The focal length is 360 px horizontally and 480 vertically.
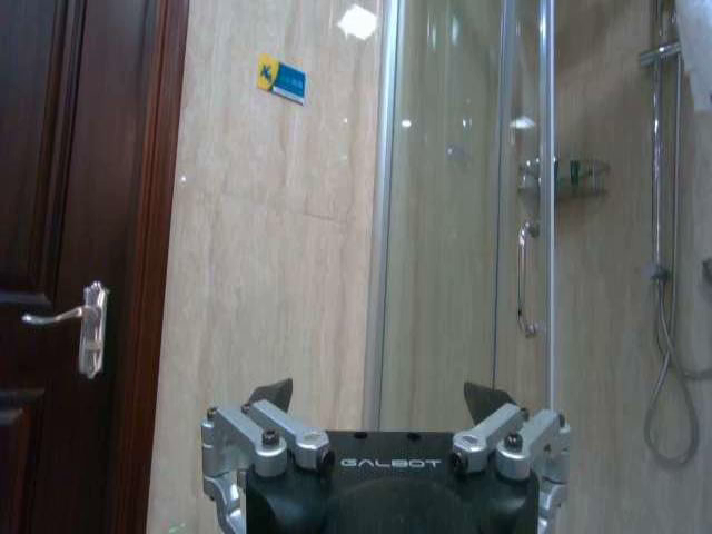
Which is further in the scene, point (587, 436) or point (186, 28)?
point (587, 436)

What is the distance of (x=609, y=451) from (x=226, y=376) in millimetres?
1248

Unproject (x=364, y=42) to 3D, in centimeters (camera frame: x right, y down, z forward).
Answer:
(1.0, -47.8, 102.3)

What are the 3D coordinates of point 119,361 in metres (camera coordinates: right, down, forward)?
(-0.510, 0.150, 0.754)

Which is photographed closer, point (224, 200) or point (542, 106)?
point (542, 106)

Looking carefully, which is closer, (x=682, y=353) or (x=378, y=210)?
(x=378, y=210)

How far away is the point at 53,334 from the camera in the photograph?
724 millimetres

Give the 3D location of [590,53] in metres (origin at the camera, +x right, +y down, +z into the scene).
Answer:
(0.901, -0.626, 1.406)

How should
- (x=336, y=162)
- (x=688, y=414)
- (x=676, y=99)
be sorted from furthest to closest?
(x=676, y=99) > (x=688, y=414) > (x=336, y=162)

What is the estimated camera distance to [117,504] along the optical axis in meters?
0.676

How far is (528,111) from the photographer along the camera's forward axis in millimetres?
695

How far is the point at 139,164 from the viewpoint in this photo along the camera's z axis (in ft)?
2.402

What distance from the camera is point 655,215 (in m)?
1.169

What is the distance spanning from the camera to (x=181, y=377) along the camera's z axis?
2.462 ft

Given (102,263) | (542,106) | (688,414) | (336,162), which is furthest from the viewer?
(688,414)

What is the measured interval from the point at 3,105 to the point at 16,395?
1.395 ft

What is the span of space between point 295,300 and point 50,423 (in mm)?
523

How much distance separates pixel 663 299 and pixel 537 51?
840 mm

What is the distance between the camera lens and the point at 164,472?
725mm

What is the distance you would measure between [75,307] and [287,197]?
479mm

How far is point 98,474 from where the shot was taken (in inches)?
29.45

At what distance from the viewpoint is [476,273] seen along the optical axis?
0.741m

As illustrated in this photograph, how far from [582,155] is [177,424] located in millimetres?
1521
